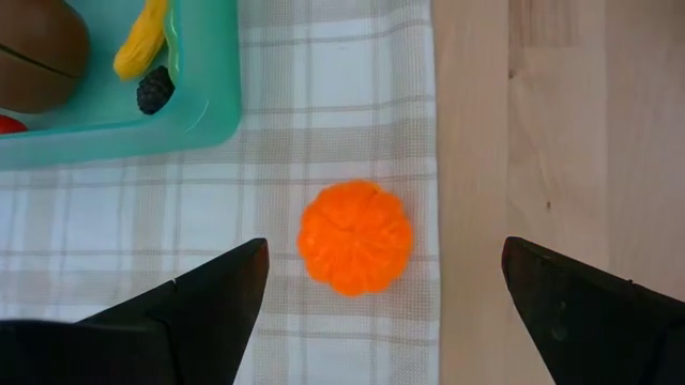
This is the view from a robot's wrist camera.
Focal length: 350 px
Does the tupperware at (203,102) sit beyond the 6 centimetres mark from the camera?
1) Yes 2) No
1) Yes
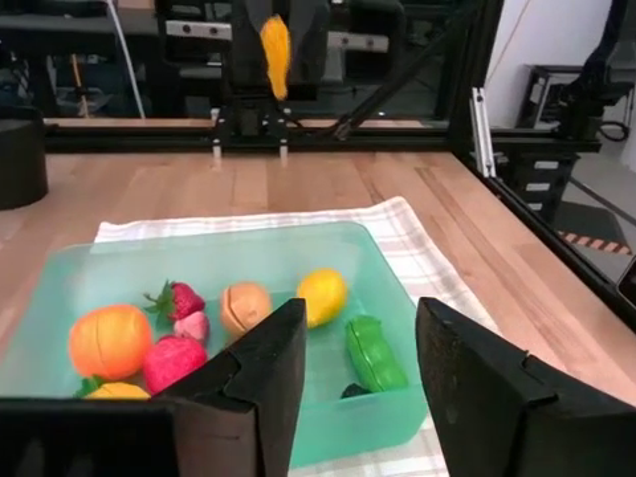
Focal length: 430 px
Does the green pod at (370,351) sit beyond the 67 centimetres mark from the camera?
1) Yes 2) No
2) No
